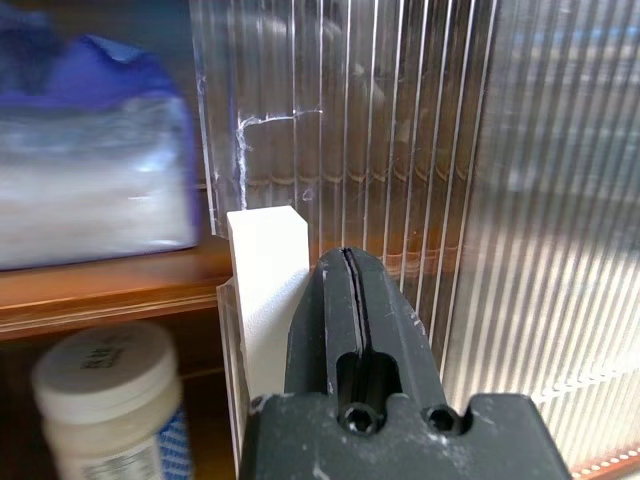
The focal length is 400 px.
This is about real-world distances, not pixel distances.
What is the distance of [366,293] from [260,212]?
0.131ft

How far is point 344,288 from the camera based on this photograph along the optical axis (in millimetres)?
82

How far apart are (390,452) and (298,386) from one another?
19mm

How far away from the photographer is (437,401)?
0.065 m

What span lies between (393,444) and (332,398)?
11 mm

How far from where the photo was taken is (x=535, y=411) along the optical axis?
2.38 inches

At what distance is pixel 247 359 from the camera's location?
105 millimetres

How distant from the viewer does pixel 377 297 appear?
0.079m

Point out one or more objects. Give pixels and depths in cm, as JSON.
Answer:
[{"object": "white handle", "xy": [268, 290], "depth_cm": 10.0}, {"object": "inner shelf", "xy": [110, 290], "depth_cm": 19.7}]

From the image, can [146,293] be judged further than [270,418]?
Yes

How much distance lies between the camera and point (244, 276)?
9.9cm

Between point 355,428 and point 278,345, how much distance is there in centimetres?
4.6

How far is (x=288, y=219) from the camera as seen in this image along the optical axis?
10.1 cm

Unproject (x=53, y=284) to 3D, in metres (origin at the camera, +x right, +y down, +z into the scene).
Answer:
(-0.135, 0.022, 0.197)

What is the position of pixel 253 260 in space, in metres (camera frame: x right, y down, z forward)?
(-0.017, 0.005, 0.099)

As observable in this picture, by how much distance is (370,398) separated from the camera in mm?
70

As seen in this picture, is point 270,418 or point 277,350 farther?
point 277,350
